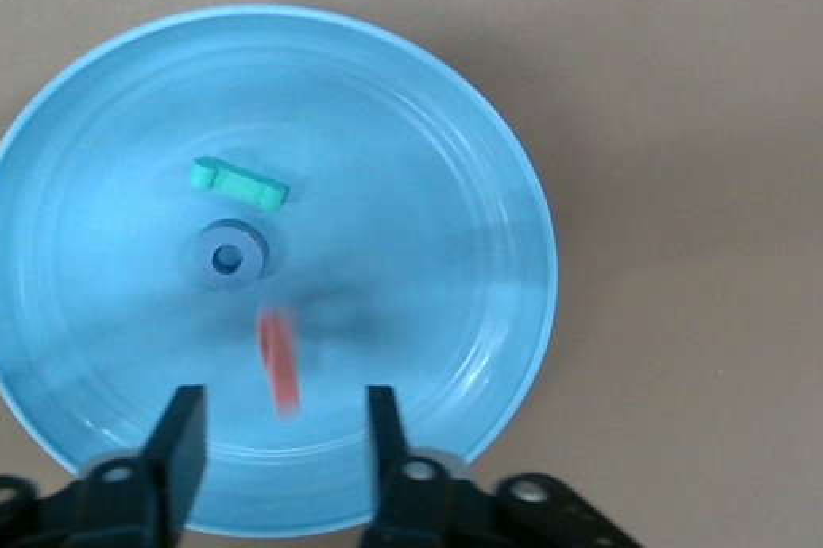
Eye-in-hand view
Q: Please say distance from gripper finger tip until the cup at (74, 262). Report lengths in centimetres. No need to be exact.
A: Not in view.
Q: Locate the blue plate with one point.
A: (96, 196)
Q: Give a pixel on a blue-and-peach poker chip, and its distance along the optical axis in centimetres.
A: Can't see any blue-and-peach poker chip.
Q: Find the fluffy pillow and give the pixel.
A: Not visible.
